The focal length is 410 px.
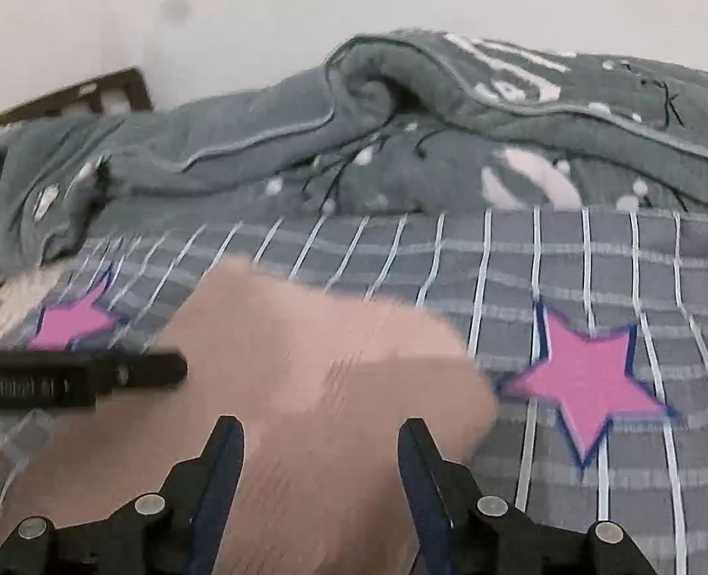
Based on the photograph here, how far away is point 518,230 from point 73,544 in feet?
1.127

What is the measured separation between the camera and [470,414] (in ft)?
0.539

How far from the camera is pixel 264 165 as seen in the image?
1.460 feet

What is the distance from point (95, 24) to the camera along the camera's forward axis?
2.669ft

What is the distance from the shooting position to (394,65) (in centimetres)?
36.6

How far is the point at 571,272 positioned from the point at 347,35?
0.683m

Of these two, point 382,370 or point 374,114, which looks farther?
point 374,114

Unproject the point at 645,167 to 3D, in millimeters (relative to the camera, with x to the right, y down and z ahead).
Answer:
(257, -111, 283)

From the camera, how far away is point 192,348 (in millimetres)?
214

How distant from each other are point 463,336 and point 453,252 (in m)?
0.096

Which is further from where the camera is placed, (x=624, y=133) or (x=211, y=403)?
(x=624, y=133)

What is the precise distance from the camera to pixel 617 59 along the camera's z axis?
1.373 feet

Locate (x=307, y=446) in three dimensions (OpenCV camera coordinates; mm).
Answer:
(-18, 63, 152)

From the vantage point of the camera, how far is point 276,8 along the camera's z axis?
73.5 cm

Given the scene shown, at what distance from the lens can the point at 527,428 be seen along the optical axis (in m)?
0.198

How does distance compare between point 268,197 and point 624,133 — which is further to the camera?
point 268,197

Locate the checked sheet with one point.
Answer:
(678,502)

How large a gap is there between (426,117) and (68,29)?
1.061 metres
